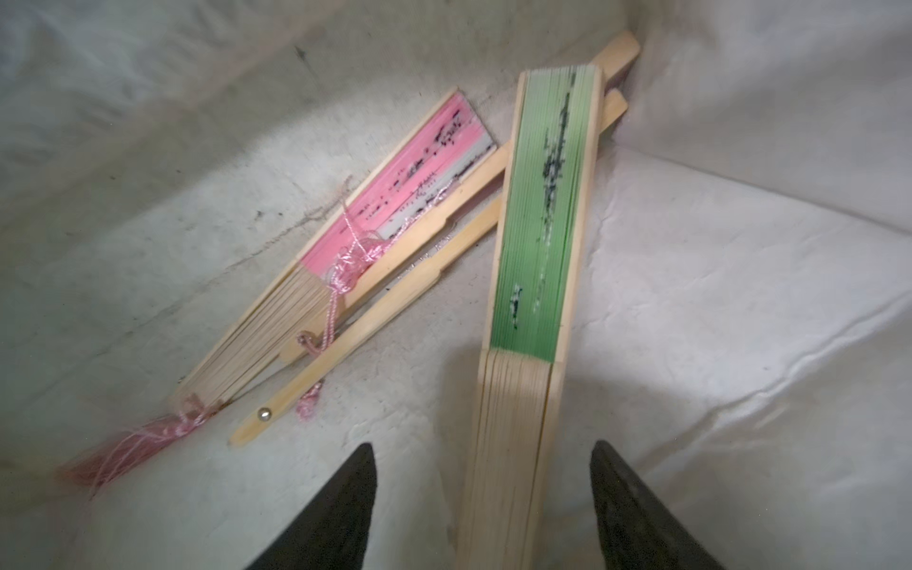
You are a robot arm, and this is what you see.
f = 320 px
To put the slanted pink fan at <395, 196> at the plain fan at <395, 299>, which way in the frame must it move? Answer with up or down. down
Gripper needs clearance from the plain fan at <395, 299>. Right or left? right
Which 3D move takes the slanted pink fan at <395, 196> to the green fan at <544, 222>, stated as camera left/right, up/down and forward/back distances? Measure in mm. 49 right, 12 down, 20 back
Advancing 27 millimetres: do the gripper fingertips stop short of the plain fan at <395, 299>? yes
